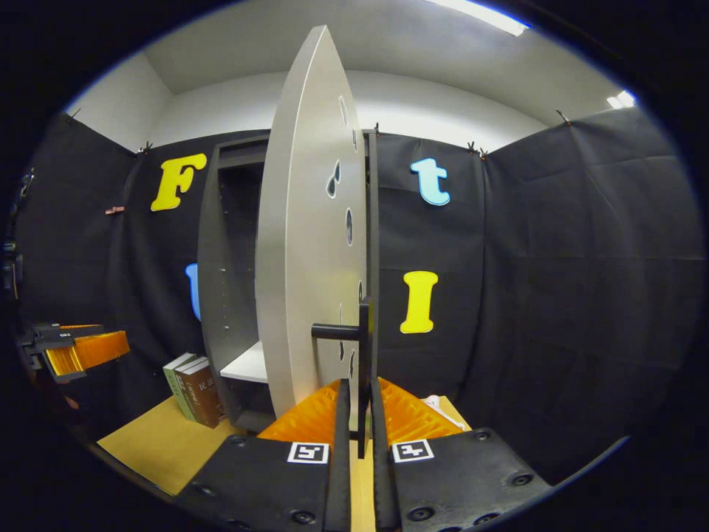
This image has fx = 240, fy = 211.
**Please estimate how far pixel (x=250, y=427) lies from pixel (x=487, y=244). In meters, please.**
Around 1.300 meters.

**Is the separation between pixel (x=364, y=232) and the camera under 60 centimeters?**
Yes.

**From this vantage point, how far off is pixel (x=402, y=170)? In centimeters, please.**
102.2 centimeters.

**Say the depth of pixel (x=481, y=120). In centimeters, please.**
Depth: 118.1 centimeters.

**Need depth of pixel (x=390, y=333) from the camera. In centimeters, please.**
About 101.8 centimeters.

